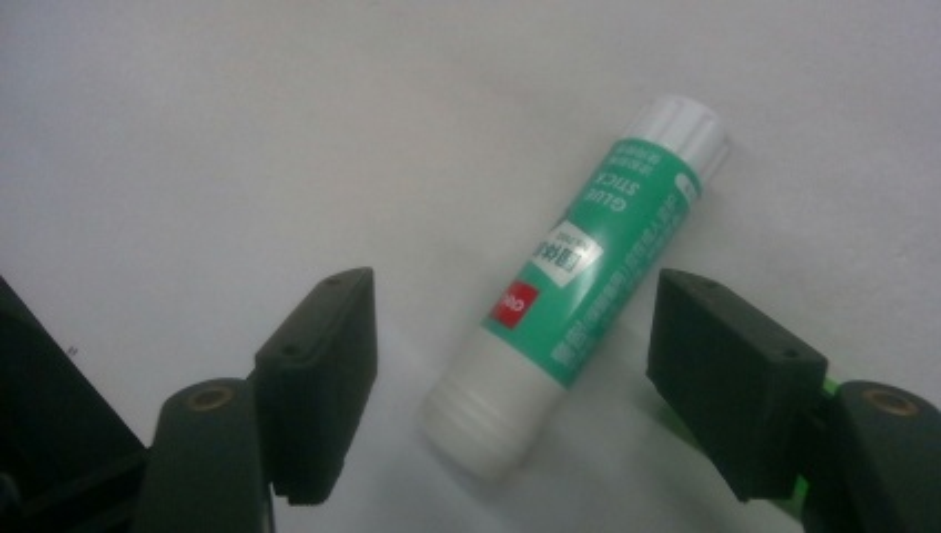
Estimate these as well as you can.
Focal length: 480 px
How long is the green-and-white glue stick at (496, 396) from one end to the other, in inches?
3.8 inches

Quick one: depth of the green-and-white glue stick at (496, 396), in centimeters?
10.0 centimeters

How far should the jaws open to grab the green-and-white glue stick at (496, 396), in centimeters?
2.2 centimeters

